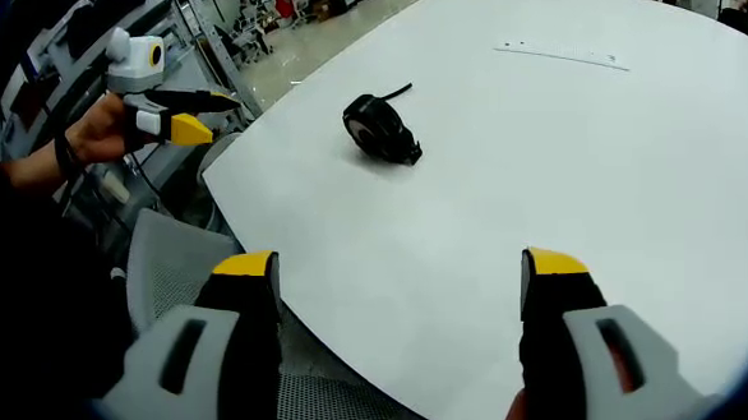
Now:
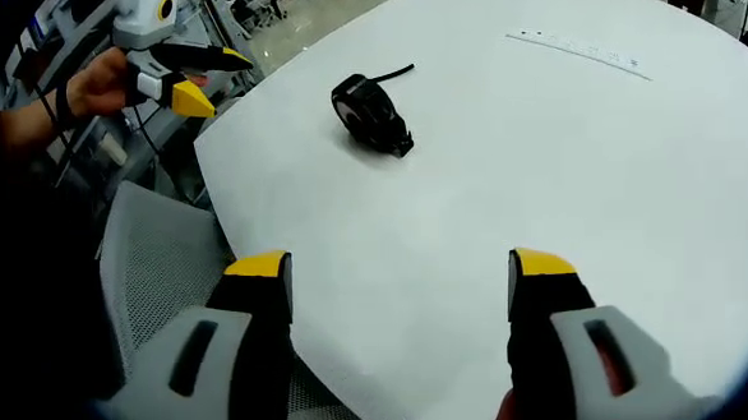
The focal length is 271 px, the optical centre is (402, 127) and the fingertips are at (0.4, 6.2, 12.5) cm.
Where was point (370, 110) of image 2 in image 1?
[381, 124]
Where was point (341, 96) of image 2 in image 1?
[353, 115]
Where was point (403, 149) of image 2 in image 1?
[413, 157]
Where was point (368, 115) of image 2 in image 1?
[379, 129]
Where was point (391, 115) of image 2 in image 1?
[400, 128]
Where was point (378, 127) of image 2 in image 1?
[389, 139]
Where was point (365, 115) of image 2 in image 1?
[377, 129]
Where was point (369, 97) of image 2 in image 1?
[379, 113]
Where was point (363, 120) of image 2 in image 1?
[375, 134]
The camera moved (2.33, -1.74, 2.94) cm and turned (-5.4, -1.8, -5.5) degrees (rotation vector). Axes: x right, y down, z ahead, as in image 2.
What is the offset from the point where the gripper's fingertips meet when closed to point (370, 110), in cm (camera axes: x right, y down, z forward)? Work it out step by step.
In image 1: (381, 124)
Lens distortion: small
With the camera's turn undone = (381, 124) rotated by (5.4, 1.8, 5.5) degrees = (391, 97)
Parallax in x = 391 − 370 = 21 px
Pixels from centre = 391 − 402 = -11 px
Depth = (focal length × move right − pixels from centre × move ahead) / parallax = (271 × 2.33 − (-11) × 2.94) / 21 = (631.43 − (-32.34)) / 21 = 663.77 / 21 = 31.6 cm
Right of the camera = (x − centre x) × depth / focal length = (370 − 402) × 31.6 / 271 = -3.7 cm
Down from the camera = (y − centre y) × depth / focal length = (110 − 127) × 31.6 / 271 = -2.0 cm
Offset = (right, down, depth) − fingertips = (-3.7, -2.0, 31.6) − (0.4, 6.2, 12.5) = (-4.1, -8.2, 19.1) cm
Between the fingers? no
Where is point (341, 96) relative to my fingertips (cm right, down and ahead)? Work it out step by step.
In image 1: (353, 115)
Lens distortion: small
With the camera's turn undone = (353, 115) rotated by (5.4, 1.8, 5.5) degrees = (364, 85)
Parallax in x = 364 − 341 = 23 px
Pixels from centre = 364 − 402 = -38 px
Depth = (focal length × move right − pixels from centre × move ahead) / parallax = (271 × 2.33 − (-38) × 2.94) / 23 = (631.43 − (-111.72)) / 23 = 743.15 / 23 = 32.3 cm
Right of the camera ≈ -7.5 cm
Down from the camera ≈ -3.8 cm
Offset = (right, down, depth) − fingertips = (-7.5, -3.8, 32.3) − (0.4, 6.2, 12.5) = (-7.9, -10.0, 19.8) cm
Between the fingers? no
